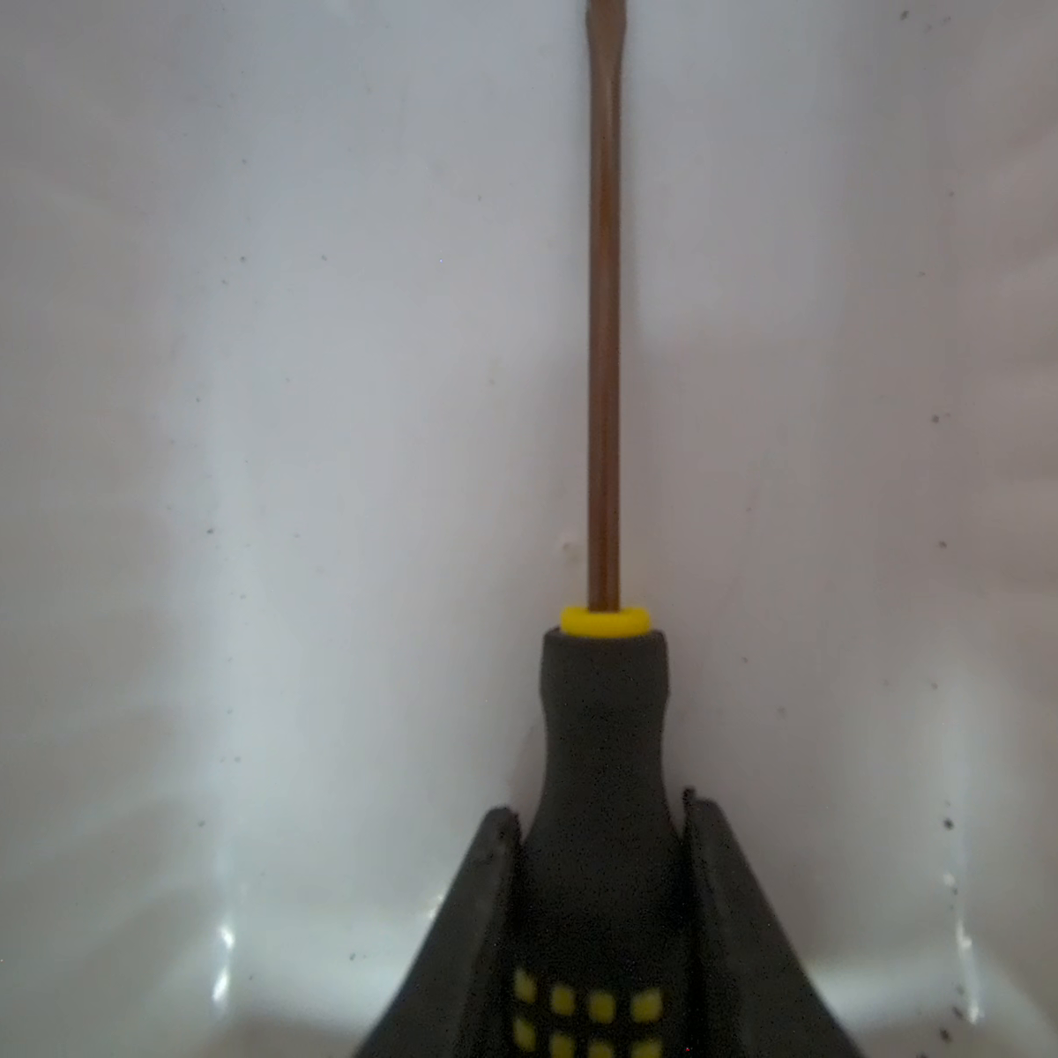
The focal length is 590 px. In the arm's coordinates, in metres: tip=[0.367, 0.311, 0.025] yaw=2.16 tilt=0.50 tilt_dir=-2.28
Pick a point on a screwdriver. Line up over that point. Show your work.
Screwdriver: at (599, 1001)
Where the gripper would land: (589, 856)
Error right in the picture: about 0.004 m
Error up in the picture: about -0.009 m
Picture right, in the arm's axes = (cos(yaw), sin(yaw)) = (cos(2.16), sin(2.16)) = (-0.556, 0.831)
Picture up, in the arm's axes = (-sin(yaw), cos(yaw)) = (-0.831, -0.556)
Move = error right * picture right + error up * picture up = 0.004 * (-0.556, 0.831) + (-0.009) * (-0.831, -0.556) = (0.005, 0.008) m
Goal = tip + move = (0.367, 0.311) + (0.005, 0.008) = (0.372, 0.319) m
Distance to move = sqrt(0.005^2 + 0.008^2) = 0.009 m
Lined up before moving (within 0.02 m)? 0.009 < 0.02, so yes
